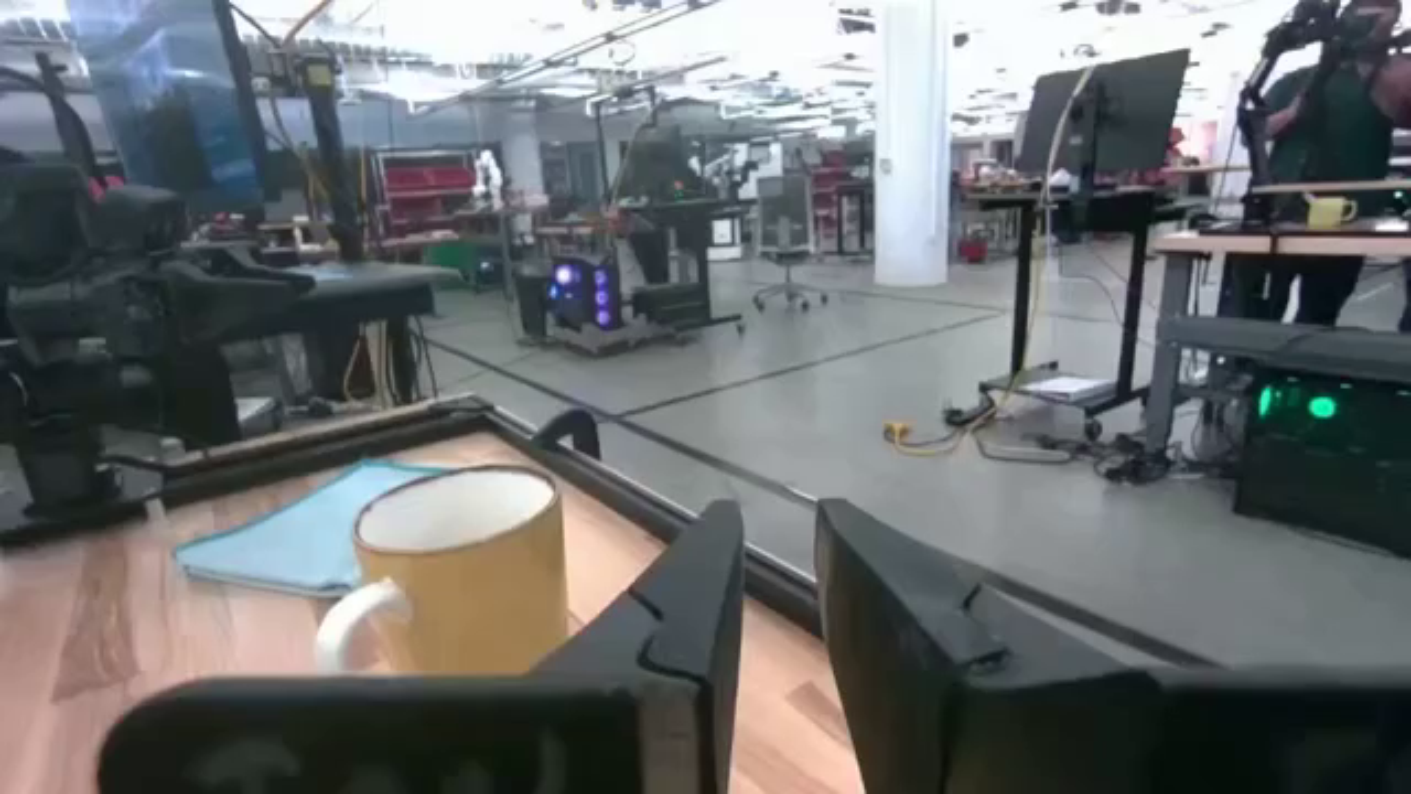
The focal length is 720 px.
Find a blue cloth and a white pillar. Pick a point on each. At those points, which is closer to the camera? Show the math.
Blue cloth: at (287, 552), depth ≈ 53.6 cm
White pillar: at (898, 195), depth ≈ 519.4 cm
Comparison: 53.6 < 519.4
Closer: blue cloth
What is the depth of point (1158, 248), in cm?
253.8
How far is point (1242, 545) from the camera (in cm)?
205.3
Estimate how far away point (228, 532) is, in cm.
57.3
